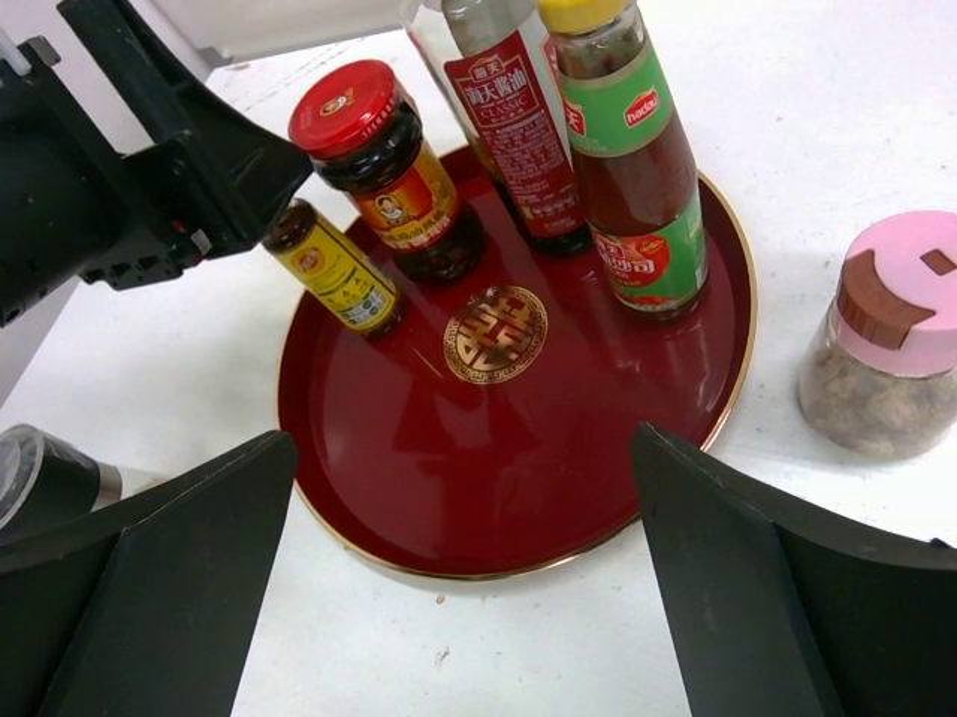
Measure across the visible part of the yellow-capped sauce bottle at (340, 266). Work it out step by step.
True span ≈ 4.0 cm
Edge pixels: (313, 295), (358, 249)
Span in the image = √((358 − 313)² + (295 − 249)²) = 64 px
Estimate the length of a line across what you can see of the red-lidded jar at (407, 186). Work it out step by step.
True span ≈ 14.3 cm
Edge pixels: (320, 79), (474, 267)
Span in the image = √((474 − 320)² + (267 − 79)²) = 243 px
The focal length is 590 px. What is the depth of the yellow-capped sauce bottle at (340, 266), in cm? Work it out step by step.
Depth = focal length × true span ÷ span in the image = 590 × 4.0 ÷ 64 = 36.9 cm
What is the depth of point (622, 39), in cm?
19.4
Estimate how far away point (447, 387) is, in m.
0.37
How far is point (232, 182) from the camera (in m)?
0.24
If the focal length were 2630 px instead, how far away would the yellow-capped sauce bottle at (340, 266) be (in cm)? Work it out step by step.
Depth = focal length × true span ÷ span in the image = 2630 × 4.0 ÷ 64 = 164.4 cm
